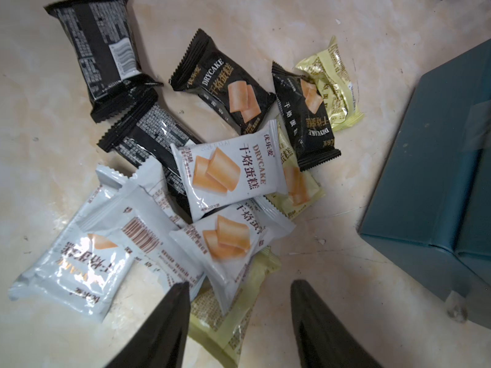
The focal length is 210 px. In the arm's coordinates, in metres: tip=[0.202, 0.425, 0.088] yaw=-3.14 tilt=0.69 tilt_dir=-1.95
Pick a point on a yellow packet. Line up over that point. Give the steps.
Yellow packet: pixel (221, 321)
Going straight down, the gripper lands at: (225, 281)
Gap right in the picture ≈ 0.004 m
Gap up in the picture ≈ -0.030 m
Picture right, in the arm's axes = (cos(yaw), sin(yaw)) = (cos(-3.14), sin(-3.14)) = (-1.000, -0.002)
Picture up, in the arm's axes = (-sin(yaw), cos(yaw)) = (0.002, -1.000)
Move = gap right × picture right + gap up × picture up = 0.004 × (-1.000, -0.002) + (-0.030) × (0.002, -1.000) = (-0.004, 0.030) m
Goal = tip + move = (0.202, 0.425) + (-0.004, 0.030) = (0.198, 0.455) m
Length of the move = √((-0.004)² + 0.030²) = 0.030 m
Lined up before moving (within 0.02 m)? 0.030 ≥ 0.02, so no
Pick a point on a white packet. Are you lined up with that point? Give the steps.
White packet: pixel (221, 248)
Going straight down, the gripper lands at: (225, 281)
Gap right in the picture ≈ -0.001 m
Gap up in the picture ≈ 0.017 m
Picture right, in the arm's axes = (cos(yaw), sin(yaw)) = (cos(-3.14), sin(-3.14)) = (-1.000, -0.002)
Picture up, in the arm's axes = (-sin(yaw), cos(yaw)) = (0.002, -1.000)
Move = gap right × picture right + gap up × picture up = -0.001 × (-1.000, -0.002) + 0.017 × (0.002, -1.000) = (0.001, -0.017) m
Goal = tip + move = (0.202, 0.425) + (0.001, -0.017) = (0.203, 0.408) m
Length of the move = √(0.001² + (-0.017)²) = 0.017 m
Lined up (within 0.02 m)? 0.017 < 0.02, so yes
